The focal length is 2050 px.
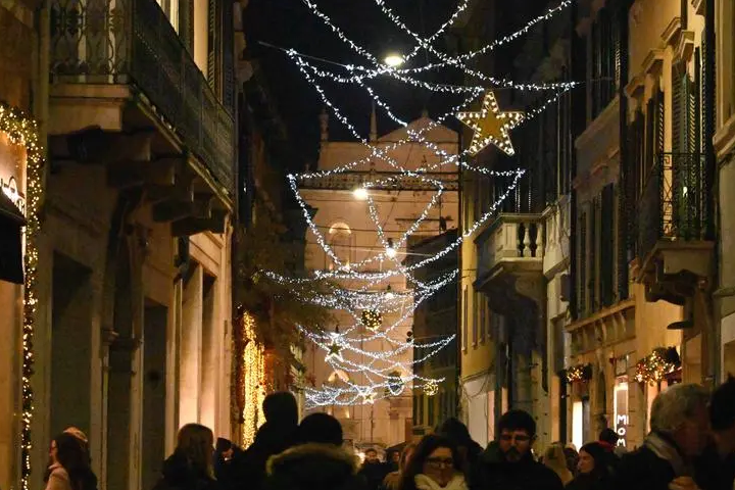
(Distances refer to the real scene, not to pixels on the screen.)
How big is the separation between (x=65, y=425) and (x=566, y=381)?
59.9ft

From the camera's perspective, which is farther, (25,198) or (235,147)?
(235,147)

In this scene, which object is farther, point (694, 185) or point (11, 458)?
point (694, 185)

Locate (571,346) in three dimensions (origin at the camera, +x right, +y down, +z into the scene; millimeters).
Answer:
(3542, 1767, 35660)

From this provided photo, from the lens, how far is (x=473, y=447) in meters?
15.2

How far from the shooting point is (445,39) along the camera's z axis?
195 ft

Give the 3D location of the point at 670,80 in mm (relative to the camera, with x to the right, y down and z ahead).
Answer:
(3826, -2084, 25886)

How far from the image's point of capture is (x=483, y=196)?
167 ft

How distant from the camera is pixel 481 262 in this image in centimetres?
4520

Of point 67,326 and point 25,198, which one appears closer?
point 25,198

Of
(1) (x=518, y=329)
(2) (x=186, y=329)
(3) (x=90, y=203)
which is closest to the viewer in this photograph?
(3) (x=90, y=203)

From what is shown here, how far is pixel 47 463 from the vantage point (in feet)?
57.9

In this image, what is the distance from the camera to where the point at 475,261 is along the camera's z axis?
174ft

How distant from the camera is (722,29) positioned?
21.6m

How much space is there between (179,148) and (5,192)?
5077 mm

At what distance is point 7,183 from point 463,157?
3924 centimetres

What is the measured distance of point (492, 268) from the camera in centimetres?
4224

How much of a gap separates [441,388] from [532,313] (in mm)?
29328

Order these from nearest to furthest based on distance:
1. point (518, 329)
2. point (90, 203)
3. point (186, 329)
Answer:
point (90, 203), point (186, 329), point (518, 329)

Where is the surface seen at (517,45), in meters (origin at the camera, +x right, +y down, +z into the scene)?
(3.19, -4.26, 43.72)

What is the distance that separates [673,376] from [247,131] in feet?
47.4

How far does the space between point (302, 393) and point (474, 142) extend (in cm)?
3186

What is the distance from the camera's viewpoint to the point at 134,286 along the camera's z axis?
22.5m
